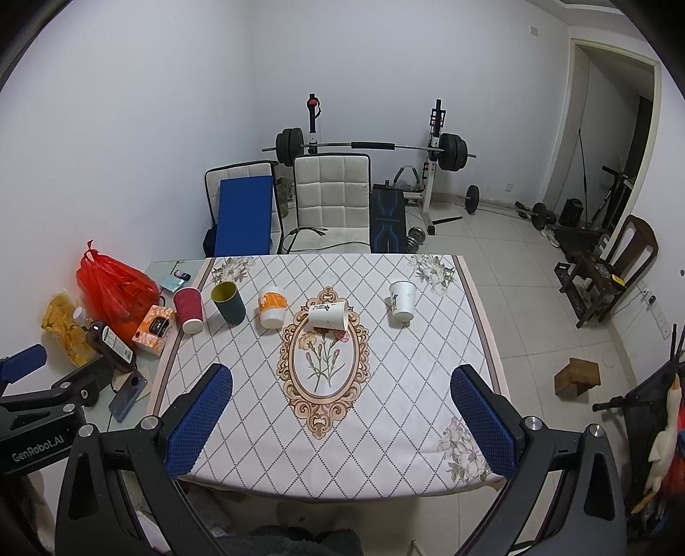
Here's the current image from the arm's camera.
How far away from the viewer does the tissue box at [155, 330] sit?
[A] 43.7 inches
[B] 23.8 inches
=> B
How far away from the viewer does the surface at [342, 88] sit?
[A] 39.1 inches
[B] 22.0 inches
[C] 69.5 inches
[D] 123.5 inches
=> C
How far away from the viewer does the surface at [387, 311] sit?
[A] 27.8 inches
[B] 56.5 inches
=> A
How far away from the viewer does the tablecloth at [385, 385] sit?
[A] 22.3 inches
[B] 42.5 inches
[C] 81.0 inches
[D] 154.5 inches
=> A
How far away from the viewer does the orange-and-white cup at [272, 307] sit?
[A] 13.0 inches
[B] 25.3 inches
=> B
